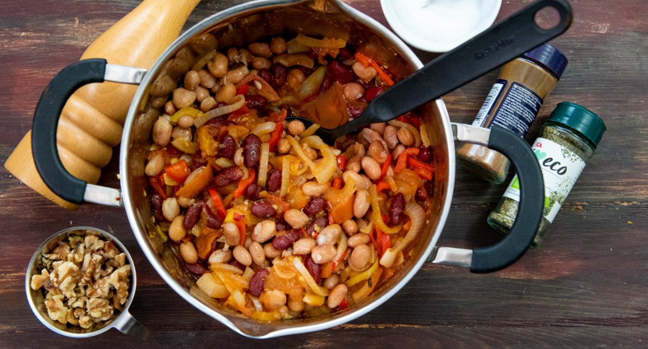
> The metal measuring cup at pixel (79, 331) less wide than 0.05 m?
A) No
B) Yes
A) No
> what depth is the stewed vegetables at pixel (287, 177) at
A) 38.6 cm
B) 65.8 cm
A) 38.6 cm
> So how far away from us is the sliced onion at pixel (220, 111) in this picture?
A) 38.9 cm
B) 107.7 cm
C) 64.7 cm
A) 38.9 cm
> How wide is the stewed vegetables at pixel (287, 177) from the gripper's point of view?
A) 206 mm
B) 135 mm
A) 206 mm
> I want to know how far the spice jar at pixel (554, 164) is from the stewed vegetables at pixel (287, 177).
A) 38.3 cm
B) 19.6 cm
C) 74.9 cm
B) 19.6 cm
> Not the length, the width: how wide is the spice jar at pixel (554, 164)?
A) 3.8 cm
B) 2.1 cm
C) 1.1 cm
A) 3.8 cm
